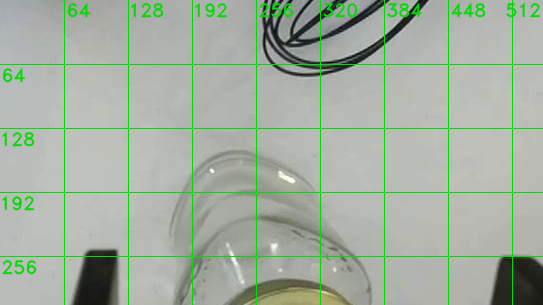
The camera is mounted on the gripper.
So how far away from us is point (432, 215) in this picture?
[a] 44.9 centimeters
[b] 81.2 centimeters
a

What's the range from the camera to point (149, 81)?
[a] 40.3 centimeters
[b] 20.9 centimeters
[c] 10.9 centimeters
a

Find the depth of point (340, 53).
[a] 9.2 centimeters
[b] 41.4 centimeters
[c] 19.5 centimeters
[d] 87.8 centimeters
b

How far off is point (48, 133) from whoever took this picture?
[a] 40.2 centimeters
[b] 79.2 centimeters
a

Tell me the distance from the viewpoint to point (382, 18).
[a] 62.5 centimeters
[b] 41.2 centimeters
b

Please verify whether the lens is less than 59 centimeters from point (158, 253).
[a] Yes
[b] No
a

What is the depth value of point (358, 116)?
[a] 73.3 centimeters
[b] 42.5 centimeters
b

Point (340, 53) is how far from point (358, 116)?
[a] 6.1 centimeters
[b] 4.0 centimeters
b

